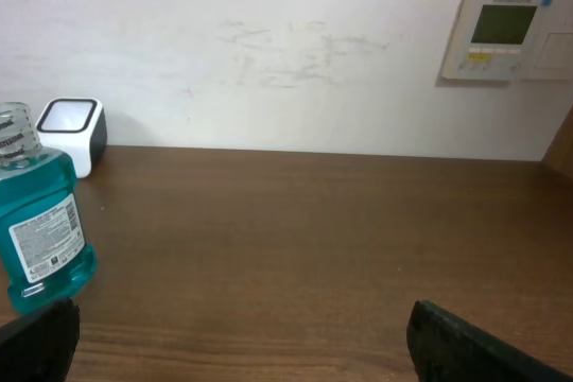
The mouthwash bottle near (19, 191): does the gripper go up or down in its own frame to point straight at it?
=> Down
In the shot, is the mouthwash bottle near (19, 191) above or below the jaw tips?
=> Above
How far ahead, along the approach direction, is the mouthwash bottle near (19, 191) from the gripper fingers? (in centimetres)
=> Approx. 15.1cm
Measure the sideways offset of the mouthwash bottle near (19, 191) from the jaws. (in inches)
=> Left 6.3in
